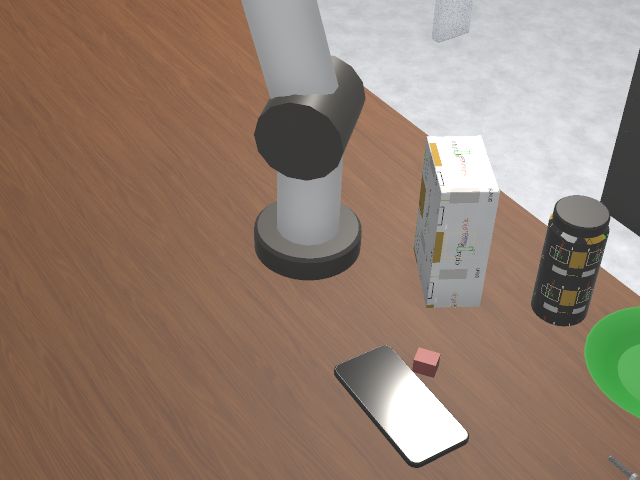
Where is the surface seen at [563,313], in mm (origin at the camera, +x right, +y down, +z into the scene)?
(274, 83, 1169)

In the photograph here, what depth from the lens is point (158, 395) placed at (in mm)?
1092

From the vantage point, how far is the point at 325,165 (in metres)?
1.130

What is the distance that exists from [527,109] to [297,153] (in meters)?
1.977

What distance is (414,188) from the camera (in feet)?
4.534

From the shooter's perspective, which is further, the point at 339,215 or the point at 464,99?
the point at 464,99

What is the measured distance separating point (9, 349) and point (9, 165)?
0.347 m

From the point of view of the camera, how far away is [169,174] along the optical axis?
1389 millimetres

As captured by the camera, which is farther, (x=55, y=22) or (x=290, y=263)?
(x=55, y=22)

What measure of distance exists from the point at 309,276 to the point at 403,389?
200 millimetres

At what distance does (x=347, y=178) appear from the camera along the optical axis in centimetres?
139.4

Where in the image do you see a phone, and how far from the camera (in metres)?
(401, 406), 1.080 metres

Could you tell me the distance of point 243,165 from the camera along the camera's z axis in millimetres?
1410

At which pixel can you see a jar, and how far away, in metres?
(570, 260), 1.120 metres

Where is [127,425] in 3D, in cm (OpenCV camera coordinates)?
(-19.6, 18.9, 106.0)

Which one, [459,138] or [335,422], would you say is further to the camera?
[459,138]

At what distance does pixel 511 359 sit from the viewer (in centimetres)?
114.8

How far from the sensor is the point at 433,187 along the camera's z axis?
1143 mm

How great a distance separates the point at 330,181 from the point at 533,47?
2.245m
